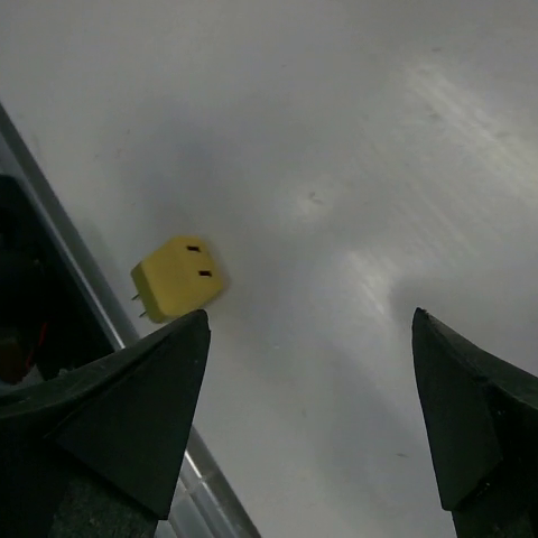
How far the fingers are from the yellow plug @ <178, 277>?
14.2cm
